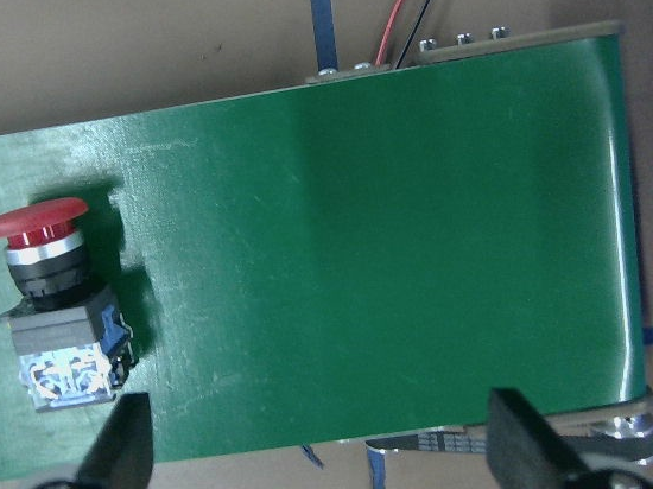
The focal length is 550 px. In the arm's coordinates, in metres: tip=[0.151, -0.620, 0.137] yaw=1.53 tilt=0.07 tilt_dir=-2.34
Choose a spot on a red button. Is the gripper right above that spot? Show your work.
Red button: at (37, 224)
Where the gripper would land: (313, 327)
Offset right in the image: about -0.105 m
Offset up in the image: about 0.048 m
Image right, in the arm's axes = (cos(yaw), sin(yaw)) = (cos(1.53), sin(1.53)) = (0.041, 0.999)
Image up, in the arm's axes = (-sin(yaw), cos(yaw)) = (-0.999, 0.041)
Move = offset right * image right + offset up * image up = -0.105 * (0.041, 0.999) + 0.048 * (-0.999, 0.041) = (-0.052, -0.103) m
Goal = tip + move = (0.151, -0.620) + (-0.052, -0.103) = (0.099, -0.723) m
Length of the move = sqrt((-0.052)^2 + (-0.103)^2) = 0.115 m
Lined up (within 0.02 m)? 0.115 >= 0.02, so no
